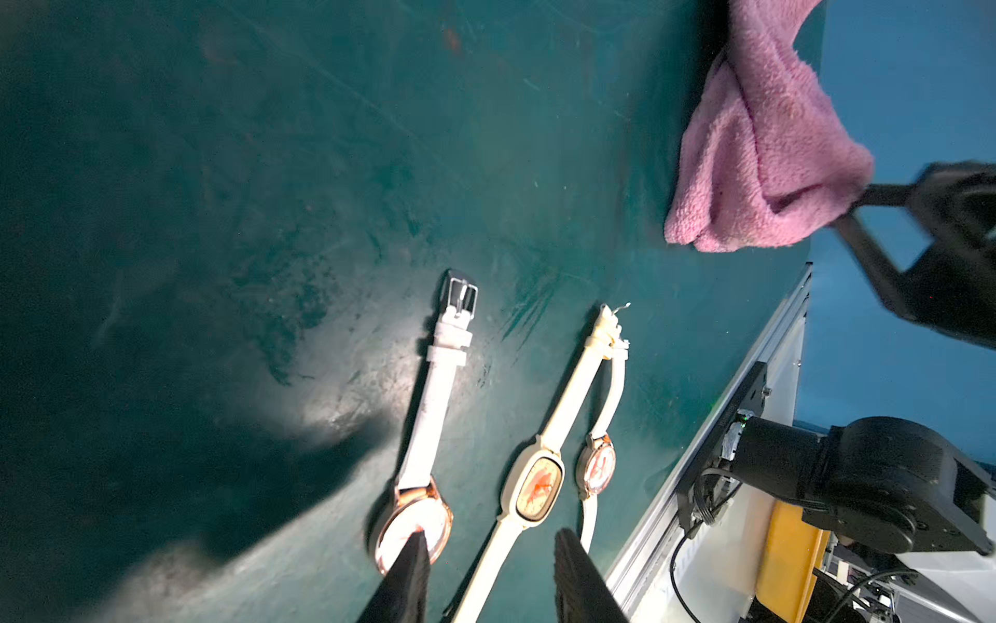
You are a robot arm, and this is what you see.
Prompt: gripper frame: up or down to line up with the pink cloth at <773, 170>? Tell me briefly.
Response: Go up.

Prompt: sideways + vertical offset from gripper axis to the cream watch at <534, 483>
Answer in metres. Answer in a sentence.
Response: It's 0.020 m right and 0.041 m down in the gripper's frame.

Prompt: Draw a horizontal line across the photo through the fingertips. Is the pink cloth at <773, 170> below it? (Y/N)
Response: N.

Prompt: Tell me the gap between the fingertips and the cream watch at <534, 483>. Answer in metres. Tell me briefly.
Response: It's 0.071 m.

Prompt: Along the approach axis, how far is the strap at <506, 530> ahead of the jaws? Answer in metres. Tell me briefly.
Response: Roughly 0.044 m.

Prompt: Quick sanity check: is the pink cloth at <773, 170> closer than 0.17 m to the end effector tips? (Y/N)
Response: N

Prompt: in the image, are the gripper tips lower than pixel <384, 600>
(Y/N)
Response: N.

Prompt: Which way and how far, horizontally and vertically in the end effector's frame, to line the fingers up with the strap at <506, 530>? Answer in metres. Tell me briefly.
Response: You'd move 0.007 m right and 0.058 m down.

